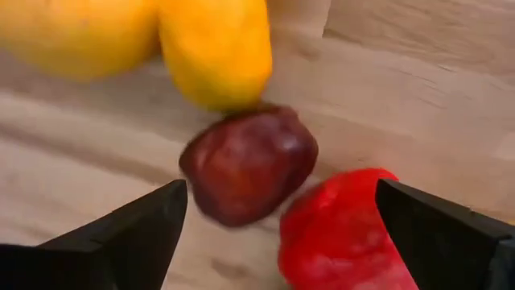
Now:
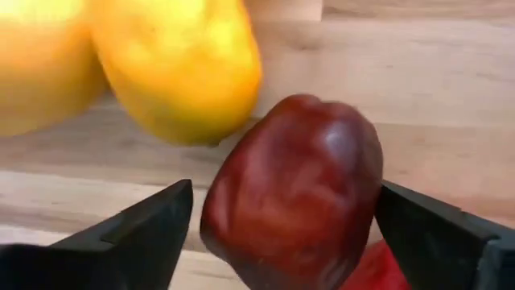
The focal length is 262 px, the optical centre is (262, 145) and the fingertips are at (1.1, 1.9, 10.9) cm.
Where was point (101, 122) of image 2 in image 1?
[141, 80]
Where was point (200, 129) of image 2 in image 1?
[224, 100]
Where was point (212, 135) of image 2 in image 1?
[230, 108]
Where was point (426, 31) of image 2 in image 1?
[392, 61]
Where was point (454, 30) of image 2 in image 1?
[411, 64]
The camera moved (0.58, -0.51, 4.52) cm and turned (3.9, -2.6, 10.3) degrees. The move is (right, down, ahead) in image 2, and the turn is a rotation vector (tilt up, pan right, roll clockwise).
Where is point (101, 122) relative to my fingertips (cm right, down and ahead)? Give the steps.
Match in image 1: (141, 80)
Lens distortion: small
Corrected for the turn = (141, 80) rotated by (-3.9, 2.6, -10.3) degrees = (149, 120)
Parallax in x = 149 − 101 = 48 px
Pixels from centre = 149 − 262 = -113 px
Depth = (focal length × move right − pixels from centre × move ahead) ÷ parallax = (262 × 0.58 − (-113) × 4.52) ÷ 48 = (151.96 − (-510.76)) ÷ 48 = 662.72 ÷ 48 = 13.8 cm
Right of the camera = (x − centre x) × depth ÷ focal length = (101 − 262) × 13.8 ÷ 262 = -8.5 cm
Down from the camera = (y − centre y) × depth ÷ focal length = (122 − 145) × 13.8 ÷ 262 = -1.2 cm
Offset = (right, down, depth) − fingertips = (-8.5, -1.2, 13.8) − (1.1, 1.9, 10.9) = (-9.6, -3.1, 2.9) cm
If I closed now, would that point be between the fingertips? no
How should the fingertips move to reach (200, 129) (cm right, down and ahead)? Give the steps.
Match in image 1: (224, 100)
Lens distortion: small
Corrected for the turn = (224, 100) rotated by (-3.9, 2.6, -10.3) degrees = (231, 125)
Parallax in x = 231 − 200 = 31 px
Pixels from centre = 231 − 262 = -31 px
Depth = (focal length × move right − pixels from centre × move ahead) ÷ parallax = (262 × 0.58 − (-31) × 4.52) ÷ 31 = (151.96 − (-140.12)) ÷ 31 = 292.08 ÷ 31 = 9.4 cm
Right of the camera = (x − centre x) × depth ÷ focal length = (200 − 262) × 9.4 ÷ 262 = -2.2 cm
Down from the camera = (y − centre y) × depth ÷ focal length = (129 − 145) × 9.4 ÷ 262 = -0.6 cm
Offset = (right, down, depth) − fingertips = (-2.2, -0.6, 9.4) − (1.1, 1.9, 10.9) = (-3.3, -2.5, -1.5) cm
If I closed now, would that point be between the fingertips? no
